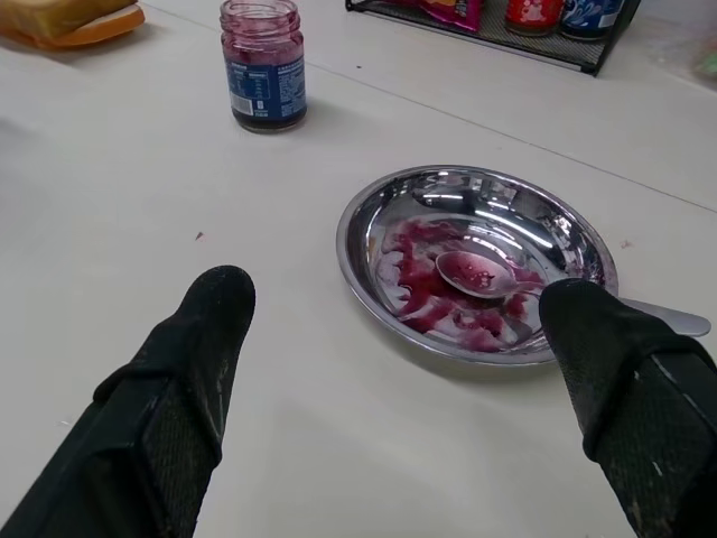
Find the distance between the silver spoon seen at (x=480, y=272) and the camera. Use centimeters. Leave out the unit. 23.7
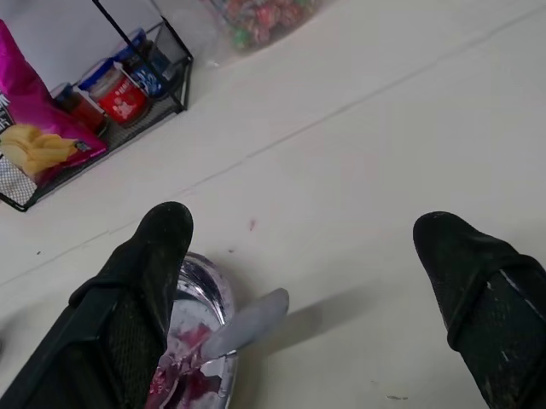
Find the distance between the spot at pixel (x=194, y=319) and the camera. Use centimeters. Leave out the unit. 18.4
